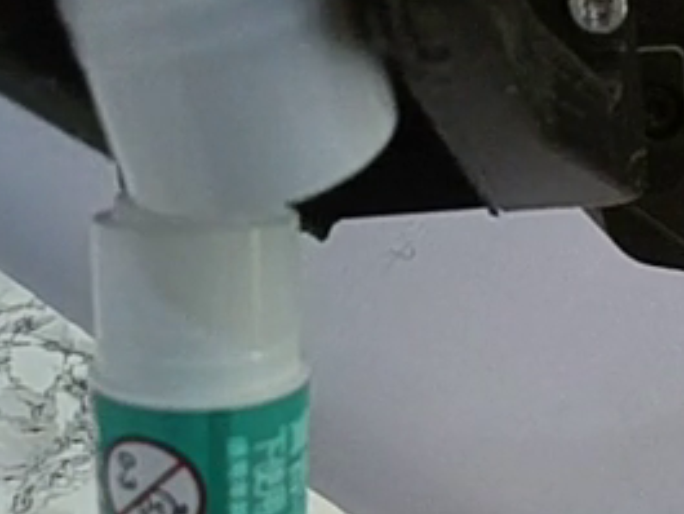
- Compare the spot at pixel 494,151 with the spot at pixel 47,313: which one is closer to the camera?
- the spot at pixel 494,151
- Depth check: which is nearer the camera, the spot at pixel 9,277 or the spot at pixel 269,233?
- the spot at pixel 269,233
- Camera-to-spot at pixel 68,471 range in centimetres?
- 51.3 centimetres
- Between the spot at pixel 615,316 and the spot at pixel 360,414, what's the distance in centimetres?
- 21.6 centimetres
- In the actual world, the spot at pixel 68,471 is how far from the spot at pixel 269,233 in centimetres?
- 49.1 centimetres
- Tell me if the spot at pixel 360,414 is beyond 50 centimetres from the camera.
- yes
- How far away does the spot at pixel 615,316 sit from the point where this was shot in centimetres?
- 63.6 centimetres
